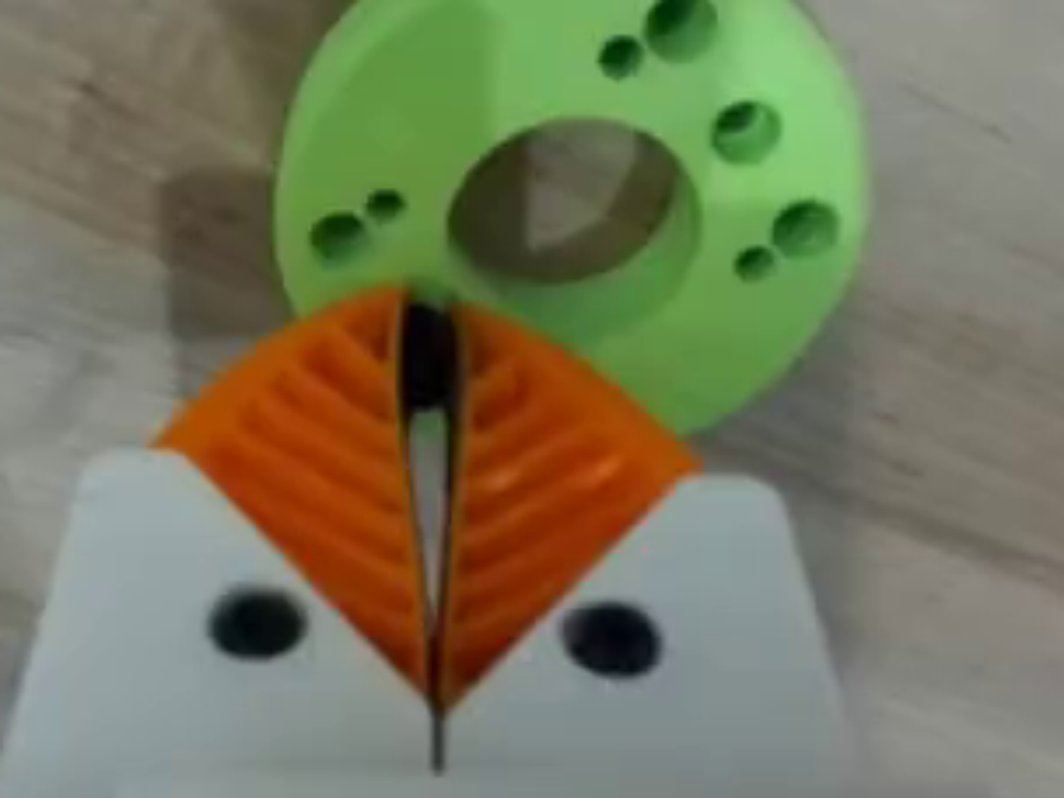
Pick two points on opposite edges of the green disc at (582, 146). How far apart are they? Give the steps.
Actual span: about 8.9 cm
Edges: (308, 59), (862, 235)
Span in the image = sqrt((862 - 308)^2 + (235 - 59)^2) = 581 px
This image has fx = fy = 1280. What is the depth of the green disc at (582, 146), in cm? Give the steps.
Distance from the camera = focal length * actual span / span in the image = 1280 * 8.9 / 581 = 19.6 cm
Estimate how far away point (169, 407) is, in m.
0.233
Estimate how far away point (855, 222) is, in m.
0.197
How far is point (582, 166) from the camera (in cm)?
20.6
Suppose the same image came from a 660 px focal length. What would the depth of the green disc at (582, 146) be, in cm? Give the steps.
Distance from the camera = focal length * actual span / span in the image = 660 * 8.9 / 581 = 10.1 cm
